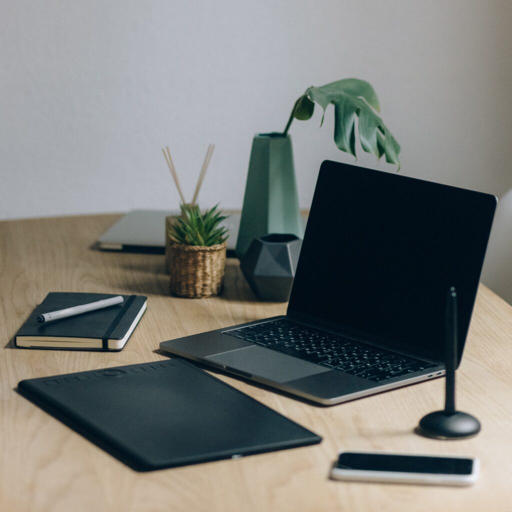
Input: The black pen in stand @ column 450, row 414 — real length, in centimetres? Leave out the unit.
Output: 15.2
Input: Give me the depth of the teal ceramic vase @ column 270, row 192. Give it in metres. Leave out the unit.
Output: 1.709
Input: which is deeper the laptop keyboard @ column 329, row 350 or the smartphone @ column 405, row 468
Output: laptop keyboard
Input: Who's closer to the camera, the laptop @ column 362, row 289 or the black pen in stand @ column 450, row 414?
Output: black pen in stand
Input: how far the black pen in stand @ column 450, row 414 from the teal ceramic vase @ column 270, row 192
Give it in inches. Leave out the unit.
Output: 25.4
